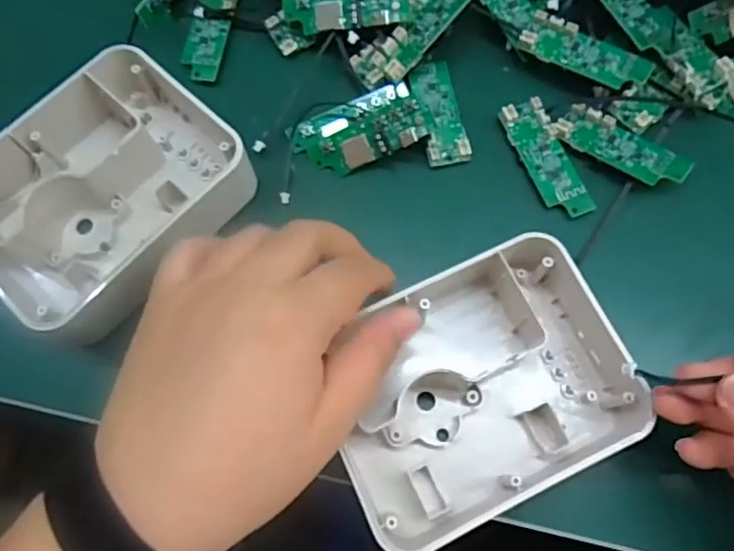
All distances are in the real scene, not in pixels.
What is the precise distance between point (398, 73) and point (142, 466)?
0.757 feet

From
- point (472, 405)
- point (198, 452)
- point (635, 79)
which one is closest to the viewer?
point (198, 452)

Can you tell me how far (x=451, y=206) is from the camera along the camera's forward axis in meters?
0.33

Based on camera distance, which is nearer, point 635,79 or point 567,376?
point 567,376

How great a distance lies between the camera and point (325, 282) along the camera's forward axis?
23.5 cm

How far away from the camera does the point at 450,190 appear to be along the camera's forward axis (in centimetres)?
32.8

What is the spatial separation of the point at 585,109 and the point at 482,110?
0.06 metres

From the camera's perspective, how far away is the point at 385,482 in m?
0.28

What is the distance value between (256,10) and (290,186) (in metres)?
0.12

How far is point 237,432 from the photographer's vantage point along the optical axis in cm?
21.0

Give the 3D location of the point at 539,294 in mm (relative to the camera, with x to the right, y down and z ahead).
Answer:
(85, 9, 299)

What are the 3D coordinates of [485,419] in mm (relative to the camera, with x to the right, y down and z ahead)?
(56, 67, 285)

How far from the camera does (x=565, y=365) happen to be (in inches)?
11.44

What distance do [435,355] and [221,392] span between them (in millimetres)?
124

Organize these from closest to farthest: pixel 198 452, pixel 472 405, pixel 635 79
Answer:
pixel 198 452 < pixel 472 405 < pixel 635 79

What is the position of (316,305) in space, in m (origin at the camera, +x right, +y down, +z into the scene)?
(-0.019, 0.011, 0.228)

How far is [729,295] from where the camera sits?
1.043 ft

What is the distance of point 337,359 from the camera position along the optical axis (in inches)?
9.26

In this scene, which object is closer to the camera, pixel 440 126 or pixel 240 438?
pixel 240 438

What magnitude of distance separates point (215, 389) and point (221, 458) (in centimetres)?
2.4

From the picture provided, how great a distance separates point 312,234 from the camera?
26.2cm

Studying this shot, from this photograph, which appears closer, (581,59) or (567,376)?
(567,376)

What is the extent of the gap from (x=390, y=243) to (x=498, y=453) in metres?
0.12
